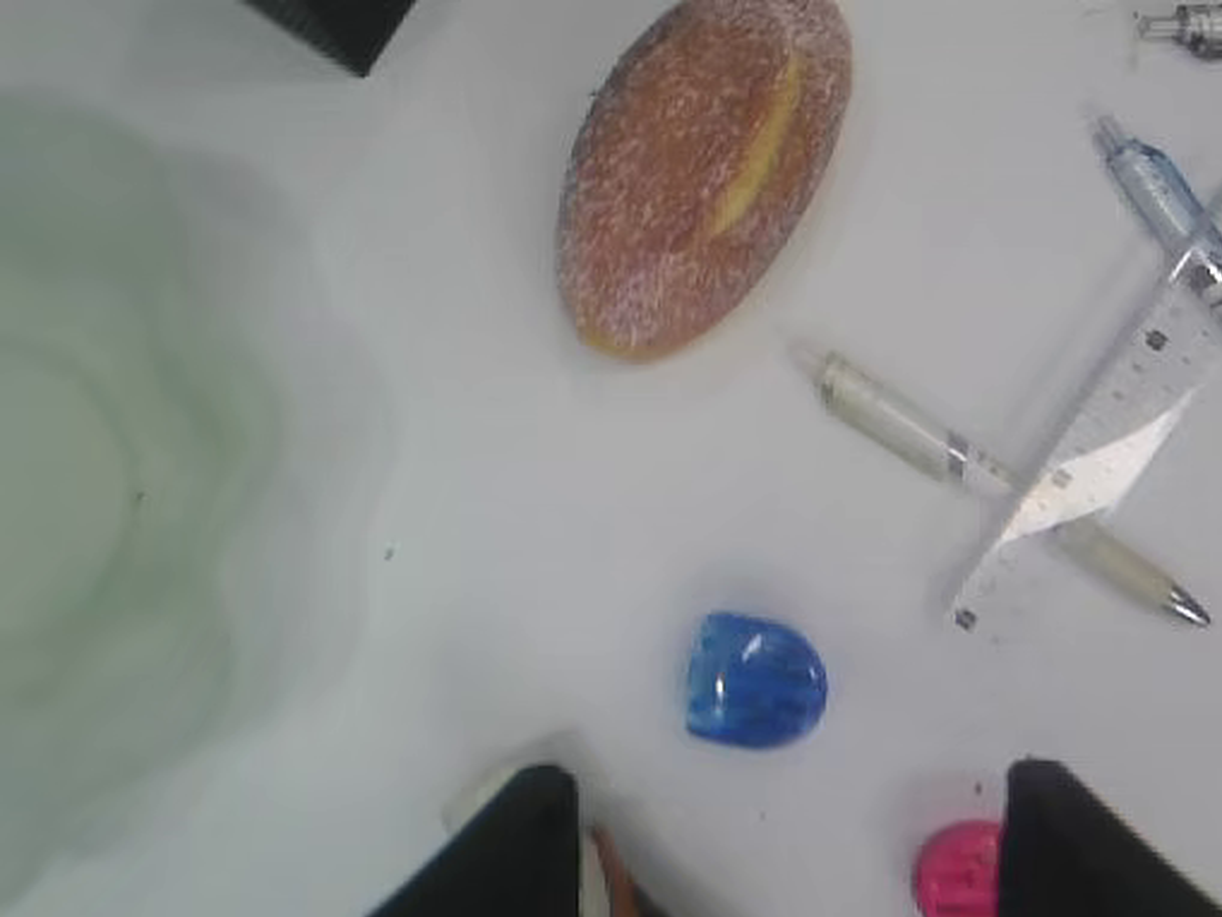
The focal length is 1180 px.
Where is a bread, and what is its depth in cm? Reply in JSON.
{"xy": [707, 138], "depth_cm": 30.1}
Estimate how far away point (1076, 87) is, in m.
0.364
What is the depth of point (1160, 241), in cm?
36.0
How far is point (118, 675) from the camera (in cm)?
33.6
